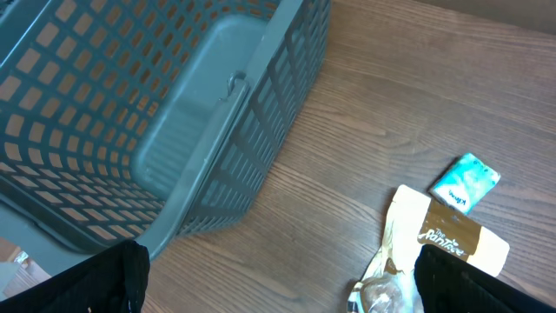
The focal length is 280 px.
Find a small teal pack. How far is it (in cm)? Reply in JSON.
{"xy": [470, 178], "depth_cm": 37.7}
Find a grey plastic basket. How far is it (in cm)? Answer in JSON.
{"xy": [155, 87], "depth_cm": 47.2}
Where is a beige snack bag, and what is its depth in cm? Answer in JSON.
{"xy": [423, 223], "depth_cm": 35.8}
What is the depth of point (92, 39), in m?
0.361
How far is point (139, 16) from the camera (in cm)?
40.7
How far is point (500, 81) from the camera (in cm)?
43.6
